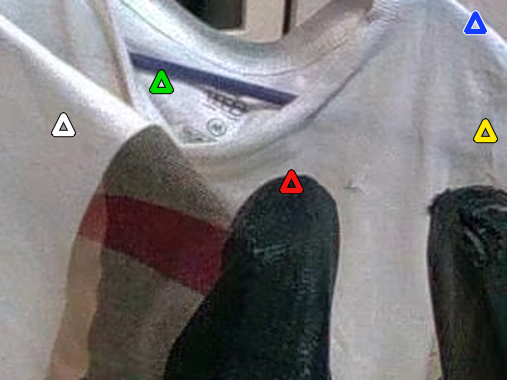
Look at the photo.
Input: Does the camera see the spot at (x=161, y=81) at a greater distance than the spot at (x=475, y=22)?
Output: Yes
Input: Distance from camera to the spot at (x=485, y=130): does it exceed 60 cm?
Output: No
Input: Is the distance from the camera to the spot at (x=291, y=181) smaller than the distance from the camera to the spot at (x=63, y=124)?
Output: Yes
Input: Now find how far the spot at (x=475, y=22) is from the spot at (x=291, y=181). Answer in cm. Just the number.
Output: 20.7
